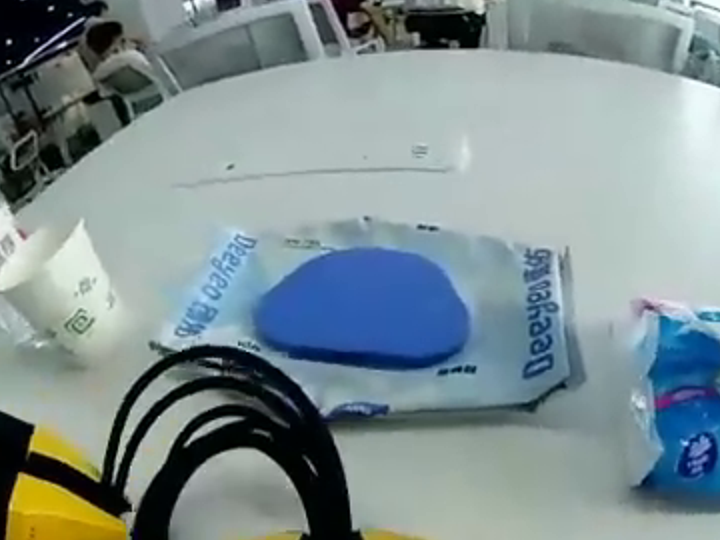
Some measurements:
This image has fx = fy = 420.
Find the depth of the counter at <607, 157>. Answer in a sentence.
The distance between the camera and the counter at <607, 157> comes out to 353 mm.
From this vantage point, how far off is the long pale strip at <325, 167>? Use a full sentence.
The distance between the camera and the long pale strip at <325, 167> comes out to 399 mm.
How far does the spot at pixel <615, 511> lie from the point of view of this shot? Use a full sentence.
The distance from the camera to the spot at pixel <615, 511> is 128 mm.
Check the photo: how much farther is the spot at pixel <37, 105> than the spot at pixel <385, 307>? Use a full sentence.
How much farther the spot at pixel <37, 105> is than the spot at pixel <385, 307> from the camera: 3374 mm.
Can you tell how far the spot at pixel <417, 513> is from the camera? Use a full sentence.
The spot at pixel <417, 513> is at a depth of 145 mm.
